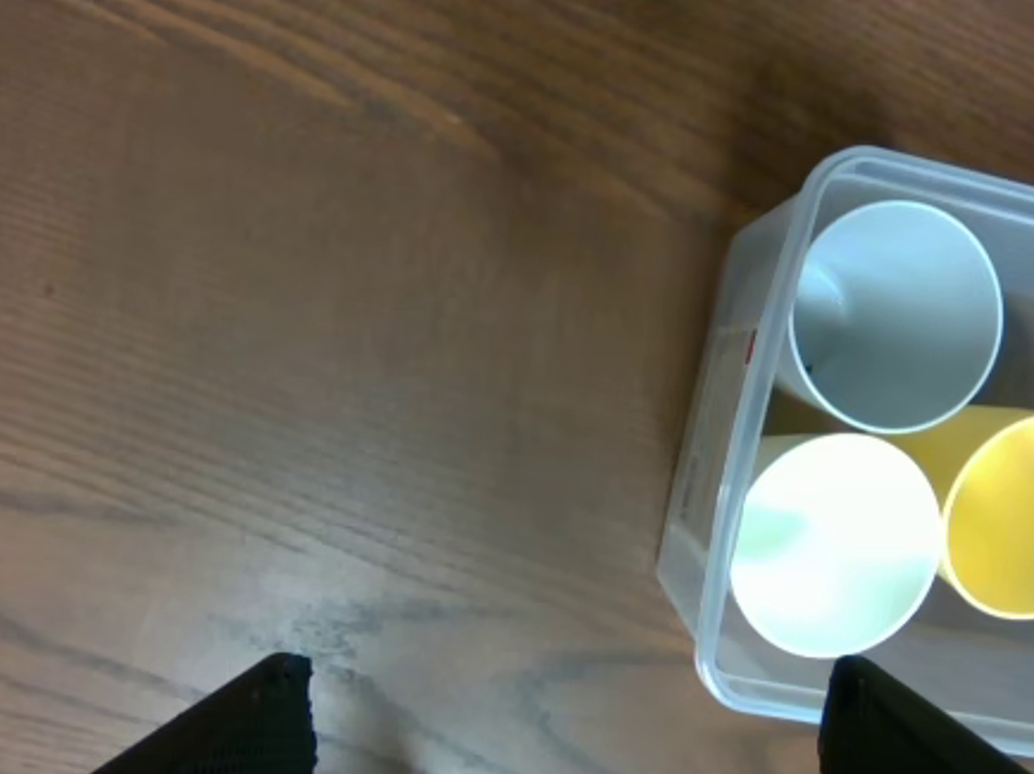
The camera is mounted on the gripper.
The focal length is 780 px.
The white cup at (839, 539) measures 68 mm across.
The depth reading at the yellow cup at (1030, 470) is 280 mm.
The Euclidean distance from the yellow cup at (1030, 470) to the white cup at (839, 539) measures 80 mm.
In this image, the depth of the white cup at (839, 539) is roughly 265 mm.
